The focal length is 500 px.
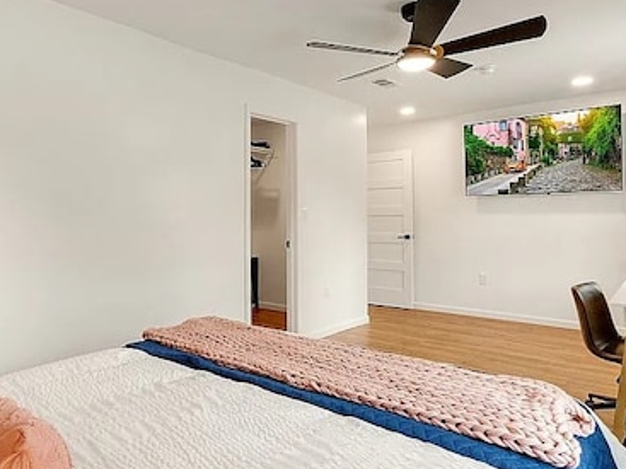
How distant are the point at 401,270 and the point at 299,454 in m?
5.72

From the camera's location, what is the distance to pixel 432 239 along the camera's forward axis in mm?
6717

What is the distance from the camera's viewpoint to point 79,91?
2.97 metres

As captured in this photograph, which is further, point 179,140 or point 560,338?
point 560,338

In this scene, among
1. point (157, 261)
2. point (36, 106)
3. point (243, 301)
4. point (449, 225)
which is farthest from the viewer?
point (449, 225)

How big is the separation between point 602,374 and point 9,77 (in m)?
4.70

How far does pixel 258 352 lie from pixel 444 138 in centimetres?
516

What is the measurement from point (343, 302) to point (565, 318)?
7.89ft

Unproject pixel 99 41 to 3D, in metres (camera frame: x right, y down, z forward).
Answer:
(-1.41, -1.28, 3.09)

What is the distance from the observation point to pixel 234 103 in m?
4.15

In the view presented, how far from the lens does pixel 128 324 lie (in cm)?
330

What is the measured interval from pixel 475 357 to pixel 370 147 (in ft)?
11.7

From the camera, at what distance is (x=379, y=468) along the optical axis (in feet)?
4.09

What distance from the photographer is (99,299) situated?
3105mm

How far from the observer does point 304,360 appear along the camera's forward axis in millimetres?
2000

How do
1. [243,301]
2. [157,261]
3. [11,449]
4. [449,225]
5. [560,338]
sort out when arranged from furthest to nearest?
[449,225] → [560,338] → [243,301] → [157,261] → [11,449]

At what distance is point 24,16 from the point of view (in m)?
2.68

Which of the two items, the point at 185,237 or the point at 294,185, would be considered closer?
the point at 185,237

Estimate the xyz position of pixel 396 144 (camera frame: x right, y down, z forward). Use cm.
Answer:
(108, -124, 700)

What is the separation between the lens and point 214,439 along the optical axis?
4.42 feet

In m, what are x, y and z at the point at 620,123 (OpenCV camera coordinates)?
(3.01, -1.12, 5.50)

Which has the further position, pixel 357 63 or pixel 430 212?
pixel 430 212

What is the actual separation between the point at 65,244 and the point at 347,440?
229 centimetres
